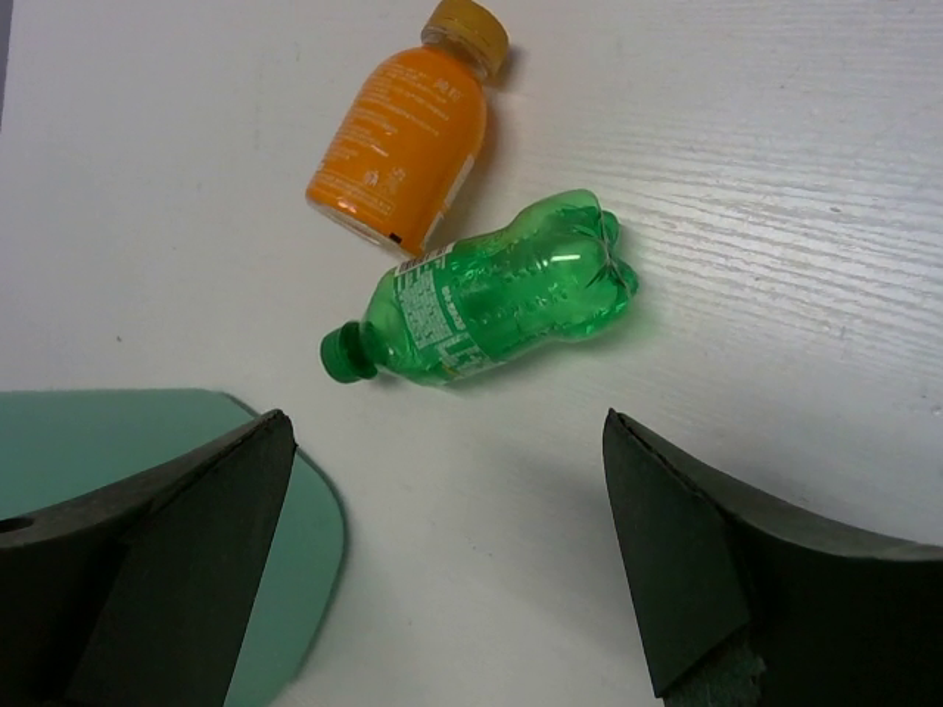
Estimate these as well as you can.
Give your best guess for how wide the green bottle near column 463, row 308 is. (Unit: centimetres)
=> About 5.6 cm across.
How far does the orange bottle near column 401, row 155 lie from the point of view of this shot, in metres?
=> It's roughly 0.252 m from the lens.
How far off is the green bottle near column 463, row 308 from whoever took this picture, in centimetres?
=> That's 24.1 cm.
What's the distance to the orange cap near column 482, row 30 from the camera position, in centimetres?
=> Roughly 26.3 cm.
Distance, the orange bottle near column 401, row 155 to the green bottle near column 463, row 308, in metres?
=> Around 0.074 m.
